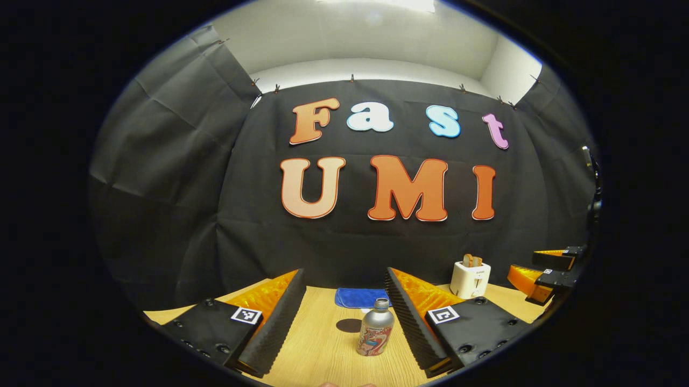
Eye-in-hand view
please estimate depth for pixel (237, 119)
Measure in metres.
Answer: 0.83
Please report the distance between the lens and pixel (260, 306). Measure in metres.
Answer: 0.08
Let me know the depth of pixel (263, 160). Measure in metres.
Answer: 0.83
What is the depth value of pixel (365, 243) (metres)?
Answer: 0.70
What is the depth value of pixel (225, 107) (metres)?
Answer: 0.71
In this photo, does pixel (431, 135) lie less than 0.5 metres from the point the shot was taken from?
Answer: no
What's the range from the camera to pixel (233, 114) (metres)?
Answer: 0.79
